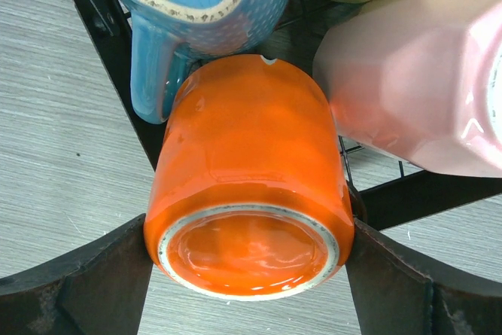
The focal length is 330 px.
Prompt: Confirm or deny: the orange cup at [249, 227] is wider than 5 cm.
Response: yep

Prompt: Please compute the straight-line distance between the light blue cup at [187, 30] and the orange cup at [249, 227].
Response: 7.3 cm

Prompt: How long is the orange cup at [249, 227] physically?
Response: 10.3 cm

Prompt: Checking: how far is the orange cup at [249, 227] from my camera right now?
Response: 11.6 cm

